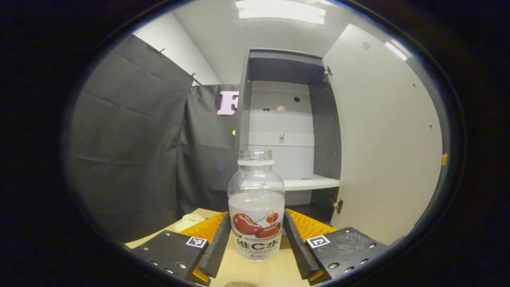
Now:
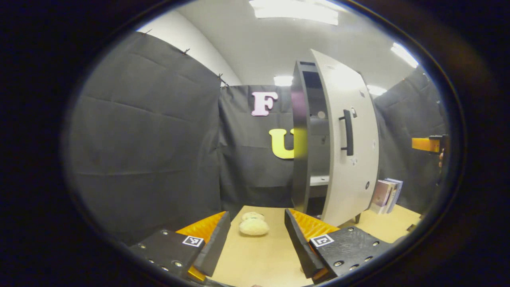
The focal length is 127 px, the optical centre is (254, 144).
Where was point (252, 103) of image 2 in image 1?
[219, 102]
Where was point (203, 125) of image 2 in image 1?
[165, 122]
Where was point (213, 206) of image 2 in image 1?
[169, 205]
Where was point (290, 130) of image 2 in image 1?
hidden
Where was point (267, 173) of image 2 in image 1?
[224, 175]
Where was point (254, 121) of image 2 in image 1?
[218, 121]
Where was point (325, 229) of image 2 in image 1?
on the gripper
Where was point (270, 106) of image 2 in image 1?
[236, 105]
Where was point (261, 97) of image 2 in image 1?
[229, 96]
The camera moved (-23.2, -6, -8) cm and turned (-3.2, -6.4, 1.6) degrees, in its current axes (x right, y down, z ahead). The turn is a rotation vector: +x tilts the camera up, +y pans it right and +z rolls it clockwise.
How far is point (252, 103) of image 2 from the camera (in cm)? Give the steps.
In image 1: (219, 102)
Lens distortion: too large to triangulate
Depth ≈ 137.7 cm
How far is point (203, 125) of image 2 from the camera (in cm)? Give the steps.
In image 1: (165, 122)
Lens distortion: too large to triangulate
Depth ≈ 107.0 cm
